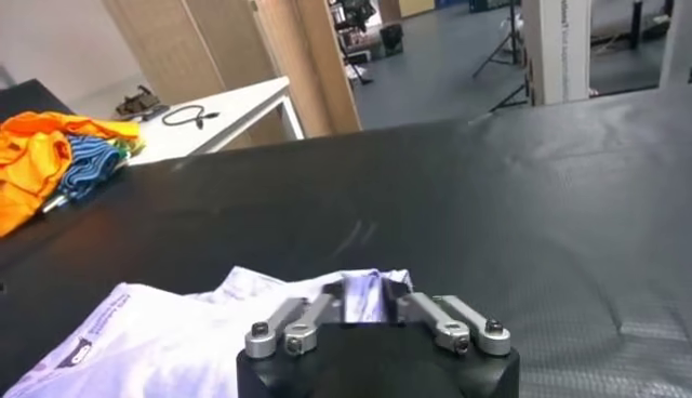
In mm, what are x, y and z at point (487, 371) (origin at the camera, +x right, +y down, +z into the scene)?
(53, 64, 136)

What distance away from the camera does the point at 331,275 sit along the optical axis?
29.7 centimetres

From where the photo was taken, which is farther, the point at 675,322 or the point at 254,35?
the point at 254,35

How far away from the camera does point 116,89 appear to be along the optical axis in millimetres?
3670

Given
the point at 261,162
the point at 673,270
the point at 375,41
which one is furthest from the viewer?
the point at 375,41

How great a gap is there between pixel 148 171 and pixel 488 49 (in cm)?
377.3

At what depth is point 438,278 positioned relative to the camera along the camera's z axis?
26.2 cm

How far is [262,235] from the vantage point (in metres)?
0.390

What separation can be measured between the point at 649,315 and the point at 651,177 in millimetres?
140

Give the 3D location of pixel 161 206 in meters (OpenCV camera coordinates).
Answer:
(-0.291, 0.001, 0.553)

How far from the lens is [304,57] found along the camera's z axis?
87.25 inches

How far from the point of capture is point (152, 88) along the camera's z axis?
239.0 centimetres

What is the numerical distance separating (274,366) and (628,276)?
216mm

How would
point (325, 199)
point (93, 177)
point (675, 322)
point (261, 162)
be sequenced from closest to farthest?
1. point (675, 322)
2. point (325, 199)
3. point (261, 162)
4. point (93, 177)

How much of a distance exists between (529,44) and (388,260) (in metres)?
1.495

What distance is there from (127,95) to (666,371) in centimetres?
453.7

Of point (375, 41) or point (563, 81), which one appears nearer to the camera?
point (563, 81)

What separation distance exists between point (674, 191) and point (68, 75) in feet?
14.277

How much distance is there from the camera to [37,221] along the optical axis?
704 millimetres

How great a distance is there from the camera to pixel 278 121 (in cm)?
215.7

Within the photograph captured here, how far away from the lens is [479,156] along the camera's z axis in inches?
15.08

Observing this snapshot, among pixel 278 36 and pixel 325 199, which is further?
pixel 278 36

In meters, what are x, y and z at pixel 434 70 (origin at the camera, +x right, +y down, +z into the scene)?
(0.872, -1.360, 3.590)
